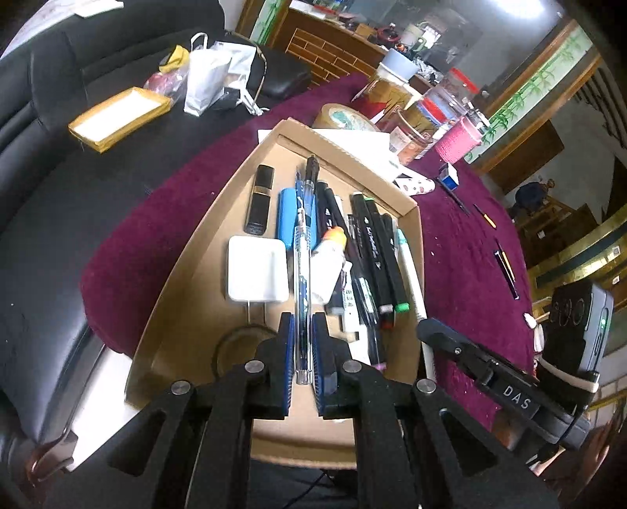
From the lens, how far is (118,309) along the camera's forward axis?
14.7cm

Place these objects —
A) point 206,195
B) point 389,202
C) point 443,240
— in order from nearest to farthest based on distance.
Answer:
point 206,195
point 389,202
point 443,240

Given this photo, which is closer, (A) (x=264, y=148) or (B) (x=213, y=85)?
(A) (x=264, y=148)

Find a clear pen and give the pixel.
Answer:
(302, 281)

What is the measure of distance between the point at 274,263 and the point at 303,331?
7.4 centimetres

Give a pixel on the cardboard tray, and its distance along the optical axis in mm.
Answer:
(188, 281), 167 mm

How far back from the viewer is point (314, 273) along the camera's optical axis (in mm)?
177

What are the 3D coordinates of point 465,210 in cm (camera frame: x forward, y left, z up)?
(46.3, -38.2, 11.0)

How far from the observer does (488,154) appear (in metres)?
1.044

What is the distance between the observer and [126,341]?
0.461 feet

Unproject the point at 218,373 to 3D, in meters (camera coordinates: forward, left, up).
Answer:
(0.139, 0.054, -0.076)

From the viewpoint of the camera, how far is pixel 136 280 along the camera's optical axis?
0.161m

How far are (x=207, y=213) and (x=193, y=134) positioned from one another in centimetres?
64.5

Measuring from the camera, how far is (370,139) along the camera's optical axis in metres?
0.268

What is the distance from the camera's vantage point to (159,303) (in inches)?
4.99

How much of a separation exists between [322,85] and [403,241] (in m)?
0.408

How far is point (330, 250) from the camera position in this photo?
0.190 m

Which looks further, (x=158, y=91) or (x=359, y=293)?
(x=158, y=91)

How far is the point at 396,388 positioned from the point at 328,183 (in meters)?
0.245
